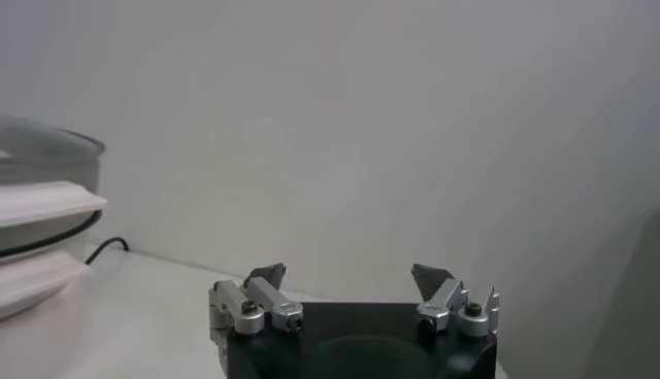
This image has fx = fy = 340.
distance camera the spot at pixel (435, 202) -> 0.548 m
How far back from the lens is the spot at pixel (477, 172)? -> 0.535 m
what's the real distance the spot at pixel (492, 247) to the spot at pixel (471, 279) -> 0.064 m
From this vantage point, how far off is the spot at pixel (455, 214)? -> 0.549 m
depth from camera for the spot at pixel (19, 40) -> 0.583 m
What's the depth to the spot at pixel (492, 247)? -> 0.553 m
